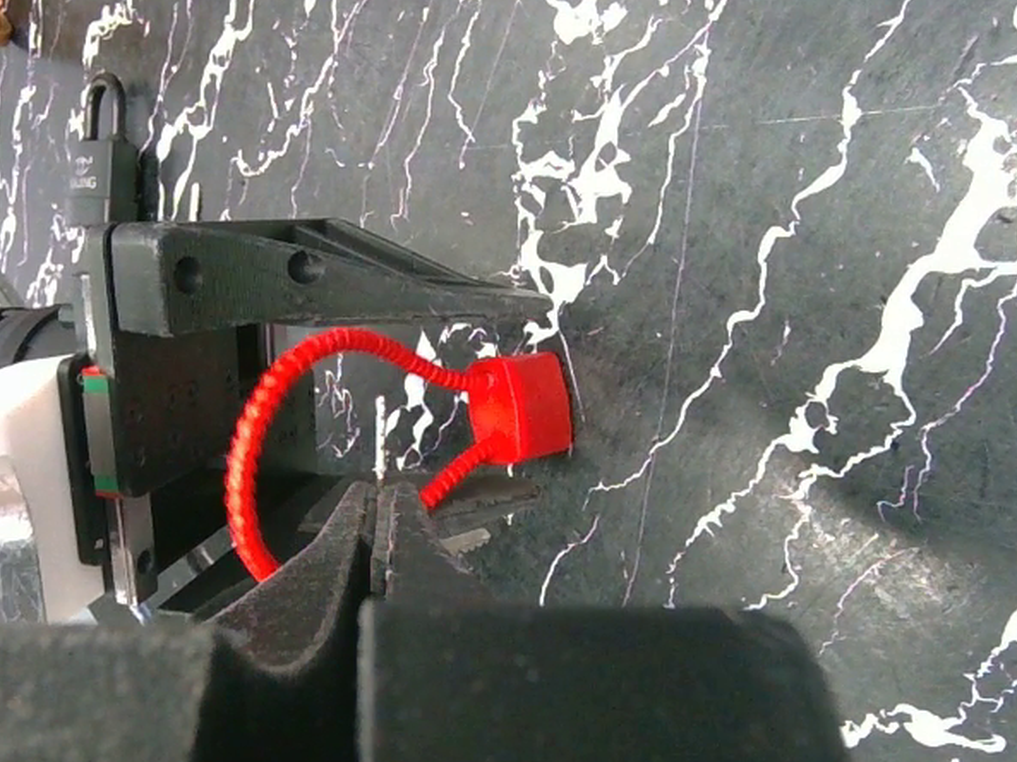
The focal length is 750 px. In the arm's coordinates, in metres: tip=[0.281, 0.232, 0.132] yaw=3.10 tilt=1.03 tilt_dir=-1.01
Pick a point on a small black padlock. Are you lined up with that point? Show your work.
Small black padlock: at (102, 146)
Spot straight below the gripper: (646, 441)
Error right in the image ≈ -0.306 m
Error up in the image ≈ 0.141 m
Image right, in the arm's axes = (cos(yaw), sin(yaw)) = (cos(3.10), sin(3.10)) = (-0.999, 0.042)
Image up, in the arm's axes = (-sin(yaw), cos(yaw)) = (-0.042, -0.999)
Move = error right · image right + error up · image up = -0.306 · (-0.999, 0.042) + 0.141 · (-0.042, -0.999) = (0.300, -0.154) m
Goal = tip + move = (0.281, 0.232) + (0.300, -0.154) = (0.581, 0.078) m
Distance to move = √(0.300² + (-0.154)²) = 0.337 m
Lined up (within 0.02 m)? 0.337 ≥ 0.02, so no
